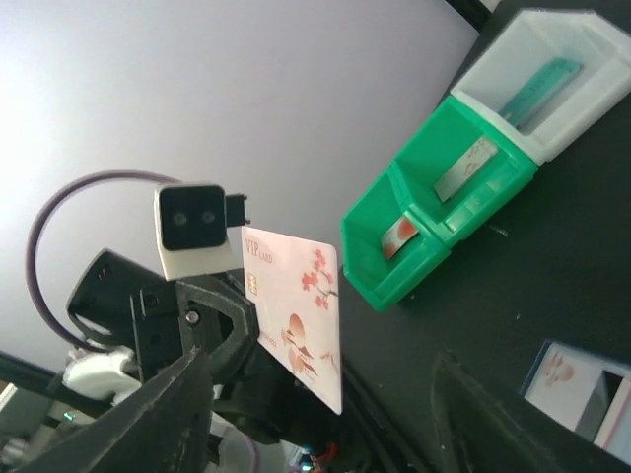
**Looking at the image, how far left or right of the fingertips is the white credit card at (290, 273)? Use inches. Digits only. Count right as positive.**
-0.4

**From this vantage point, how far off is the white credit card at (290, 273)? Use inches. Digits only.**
5.5

